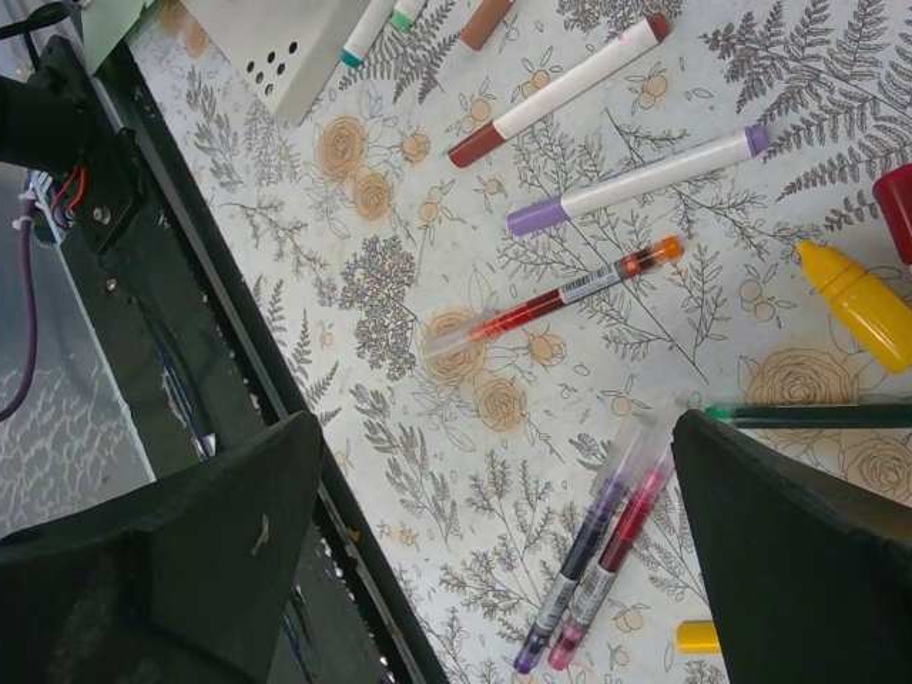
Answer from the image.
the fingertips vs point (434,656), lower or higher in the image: higher
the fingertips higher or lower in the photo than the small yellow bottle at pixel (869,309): lower
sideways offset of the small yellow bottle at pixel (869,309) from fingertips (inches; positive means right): +5.4
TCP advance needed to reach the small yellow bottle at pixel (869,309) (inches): 3.0
